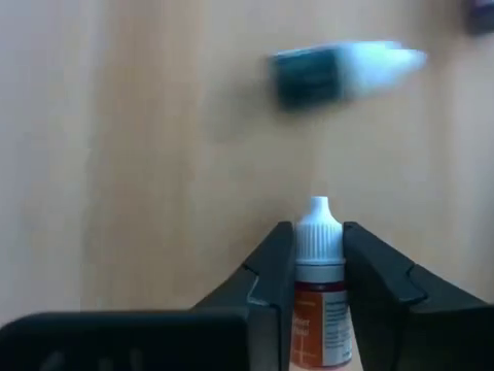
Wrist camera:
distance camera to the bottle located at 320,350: 9 centimetres
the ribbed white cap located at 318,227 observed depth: 10 centimetres
